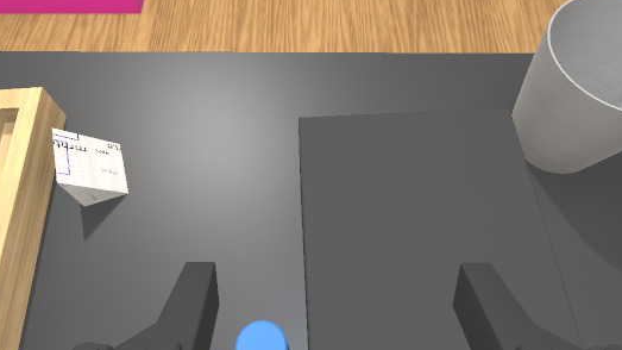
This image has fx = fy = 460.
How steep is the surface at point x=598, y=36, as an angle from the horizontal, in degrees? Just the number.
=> 82
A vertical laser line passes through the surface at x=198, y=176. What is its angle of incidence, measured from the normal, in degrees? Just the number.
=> 0
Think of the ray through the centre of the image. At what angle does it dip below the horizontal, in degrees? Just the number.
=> 64
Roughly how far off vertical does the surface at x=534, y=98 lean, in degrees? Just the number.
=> 8
